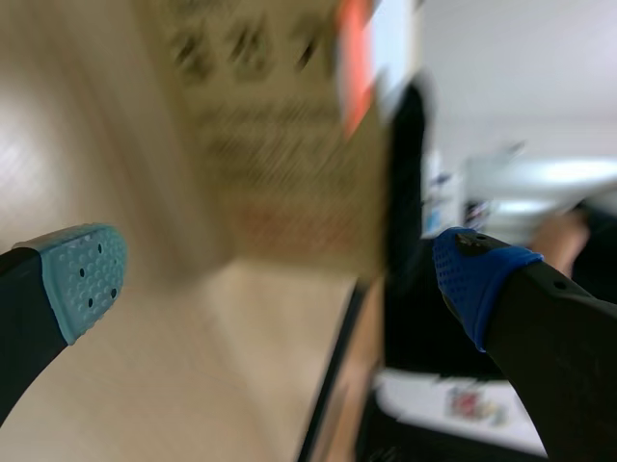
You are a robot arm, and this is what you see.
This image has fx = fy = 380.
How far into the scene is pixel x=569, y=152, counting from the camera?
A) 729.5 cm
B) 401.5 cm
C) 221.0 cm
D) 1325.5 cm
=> C
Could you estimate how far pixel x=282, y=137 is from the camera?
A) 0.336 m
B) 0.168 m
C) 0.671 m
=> B
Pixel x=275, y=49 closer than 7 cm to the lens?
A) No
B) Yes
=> A
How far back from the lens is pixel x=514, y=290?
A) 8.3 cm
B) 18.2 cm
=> A
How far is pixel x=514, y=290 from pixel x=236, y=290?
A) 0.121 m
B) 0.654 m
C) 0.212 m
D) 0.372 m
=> C
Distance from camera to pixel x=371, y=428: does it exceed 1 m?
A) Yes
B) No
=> B
